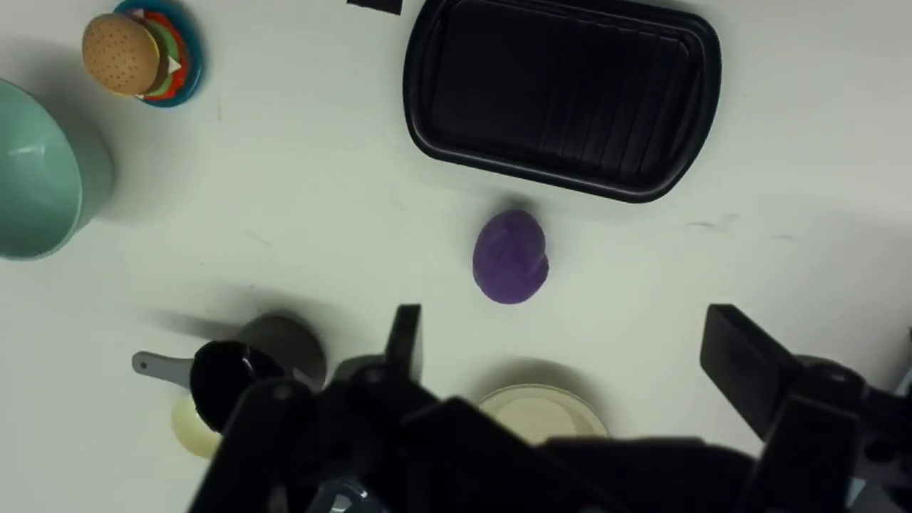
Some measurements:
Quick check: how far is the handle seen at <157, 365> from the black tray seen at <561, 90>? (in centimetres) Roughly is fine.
48 centimetres

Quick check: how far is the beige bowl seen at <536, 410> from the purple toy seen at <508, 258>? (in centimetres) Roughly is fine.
20 centimetres

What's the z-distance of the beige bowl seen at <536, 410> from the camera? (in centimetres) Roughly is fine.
56 centimetres

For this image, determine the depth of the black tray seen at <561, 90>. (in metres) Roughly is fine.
0.46 metres

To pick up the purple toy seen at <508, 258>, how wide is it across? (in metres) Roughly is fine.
0.07 metres

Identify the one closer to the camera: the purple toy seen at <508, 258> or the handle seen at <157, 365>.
the purple toy

